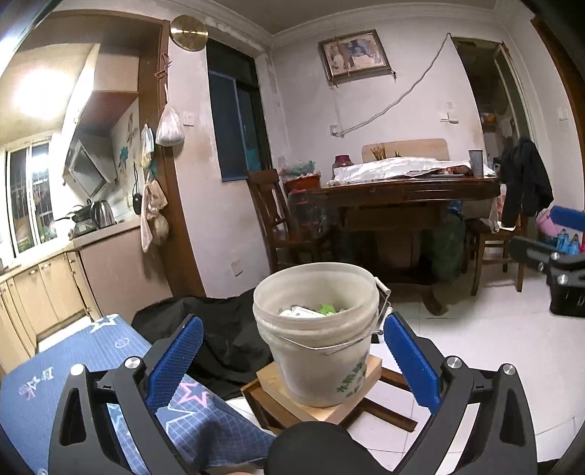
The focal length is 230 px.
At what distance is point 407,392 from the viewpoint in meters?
0.617

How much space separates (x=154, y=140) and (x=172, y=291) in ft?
3.054

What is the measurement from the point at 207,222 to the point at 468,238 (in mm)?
1739

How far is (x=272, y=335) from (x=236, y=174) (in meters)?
1.448

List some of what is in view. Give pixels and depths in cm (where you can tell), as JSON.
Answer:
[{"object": "black garment", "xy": [226, 329], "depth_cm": 98.2}, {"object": "small stool", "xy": [366, 370], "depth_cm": 44.1}, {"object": "blue star-patterned cloth", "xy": [88, 351]}]

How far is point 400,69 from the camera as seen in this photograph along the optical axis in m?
1.428

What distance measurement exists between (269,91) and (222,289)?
1.918m

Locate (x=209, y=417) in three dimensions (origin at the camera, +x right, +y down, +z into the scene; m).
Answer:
(-0.110, 0.236, 0.215)

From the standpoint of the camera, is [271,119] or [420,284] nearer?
[420,284]

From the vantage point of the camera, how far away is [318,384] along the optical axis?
1.221ft

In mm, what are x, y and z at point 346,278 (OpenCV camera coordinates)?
(125, 94, 510)

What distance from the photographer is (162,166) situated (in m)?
1.014

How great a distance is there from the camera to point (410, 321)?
103.6 centimetres

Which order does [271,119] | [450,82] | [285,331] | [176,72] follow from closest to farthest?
1. [285,331]
2. [176,72]
3. [450,82]
4. [271,119]

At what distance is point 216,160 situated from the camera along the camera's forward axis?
4.413 ft

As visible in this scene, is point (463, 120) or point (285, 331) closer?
point (285, 331)

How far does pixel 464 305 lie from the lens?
100.3 cm

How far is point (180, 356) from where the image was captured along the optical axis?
0.262 ft
